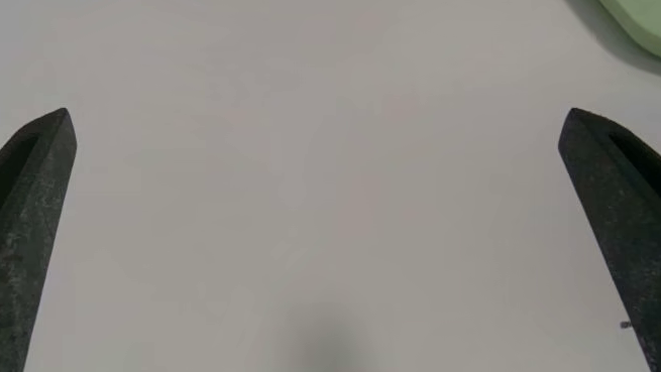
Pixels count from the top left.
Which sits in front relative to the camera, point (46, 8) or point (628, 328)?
point (628, 328)
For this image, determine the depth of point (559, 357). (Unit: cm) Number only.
20.3
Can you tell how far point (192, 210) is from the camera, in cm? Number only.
24.3
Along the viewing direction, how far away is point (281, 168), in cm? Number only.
25.4
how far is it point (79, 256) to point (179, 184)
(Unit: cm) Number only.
4.6
